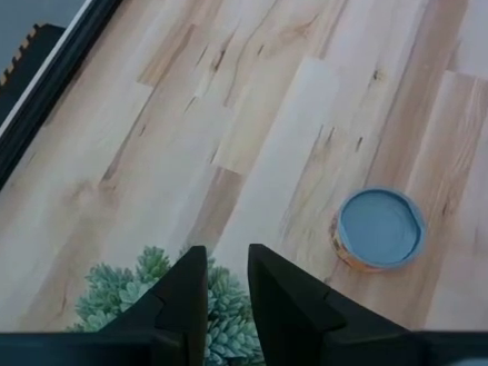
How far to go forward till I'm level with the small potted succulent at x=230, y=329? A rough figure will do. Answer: 2in
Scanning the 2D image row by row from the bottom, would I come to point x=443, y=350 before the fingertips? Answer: yes
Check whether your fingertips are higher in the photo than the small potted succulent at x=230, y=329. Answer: yes
